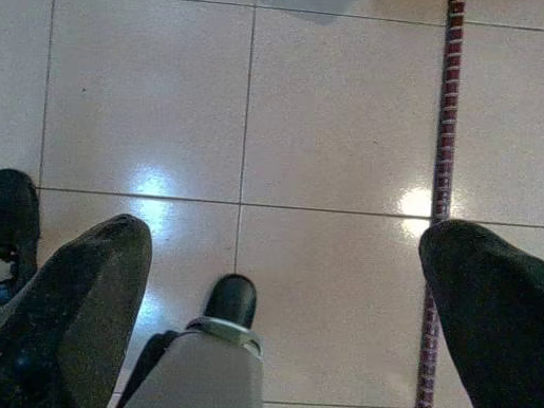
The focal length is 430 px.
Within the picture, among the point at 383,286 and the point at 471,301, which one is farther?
the point at 383,286

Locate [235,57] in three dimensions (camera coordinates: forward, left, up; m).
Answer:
(0.634, 0.056, 0.219)

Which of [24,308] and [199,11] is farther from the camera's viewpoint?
[199,11]

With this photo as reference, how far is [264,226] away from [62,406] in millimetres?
586

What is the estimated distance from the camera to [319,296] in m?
0.654

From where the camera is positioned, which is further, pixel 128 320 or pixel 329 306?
pixel 329 306

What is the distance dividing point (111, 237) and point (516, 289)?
74mm

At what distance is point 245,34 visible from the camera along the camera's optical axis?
63.6cm

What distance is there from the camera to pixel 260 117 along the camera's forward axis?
637 mm

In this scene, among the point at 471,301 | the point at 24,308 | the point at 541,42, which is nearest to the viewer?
the point at 24,308

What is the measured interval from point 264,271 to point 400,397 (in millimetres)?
288

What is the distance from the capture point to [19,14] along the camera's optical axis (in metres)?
0.597

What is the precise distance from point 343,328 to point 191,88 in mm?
431

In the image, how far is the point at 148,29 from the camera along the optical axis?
619 mm

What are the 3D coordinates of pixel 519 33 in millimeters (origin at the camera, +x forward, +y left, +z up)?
(675, -379, 262)

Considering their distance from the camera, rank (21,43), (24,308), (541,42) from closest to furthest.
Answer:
1. (24,308)
2. (21,43)
3. (541,42)

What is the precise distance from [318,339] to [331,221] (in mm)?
182

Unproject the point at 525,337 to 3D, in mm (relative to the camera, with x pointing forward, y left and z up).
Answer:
(70, -41, -21)

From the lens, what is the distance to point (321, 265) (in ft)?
2.147

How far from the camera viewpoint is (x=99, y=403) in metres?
0.072

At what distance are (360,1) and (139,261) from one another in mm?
667

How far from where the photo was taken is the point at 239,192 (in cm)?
64.0

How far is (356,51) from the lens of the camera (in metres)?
0.653
